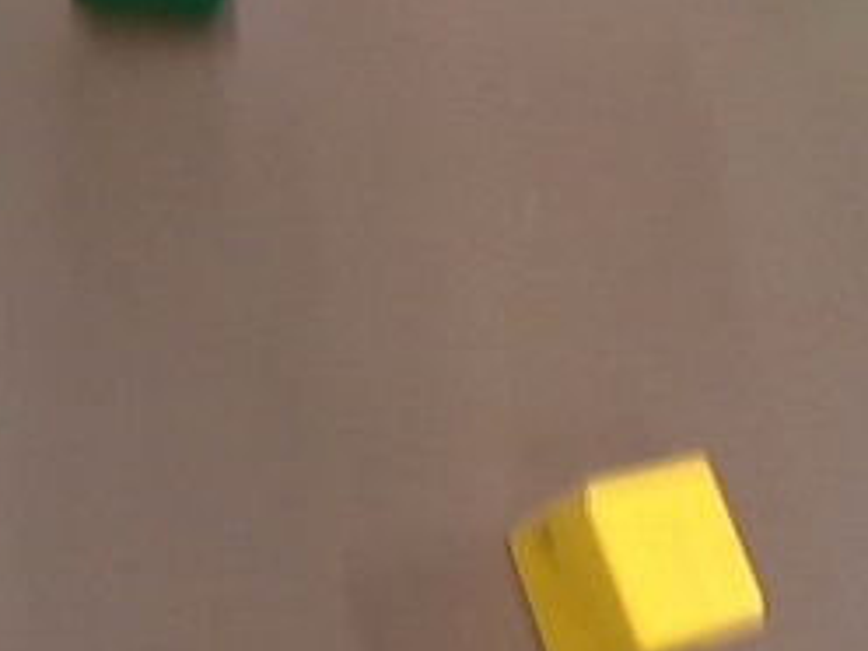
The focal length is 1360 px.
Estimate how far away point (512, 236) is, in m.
0.491
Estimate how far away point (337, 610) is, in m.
0.396
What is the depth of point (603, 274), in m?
0.502
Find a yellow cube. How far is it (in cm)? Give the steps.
Position in the image: (638, 575)
Endpoints: (532, 605), (737, 532)
Size in pixels = sqrt((737 - 532)**2 + (605 - 532)**2) = 218 px
Physical size ~ 6.5 cm
Depth = focal length * physical size / size in pixels = 1360 * 6.5 / 218 = 40.6 cm
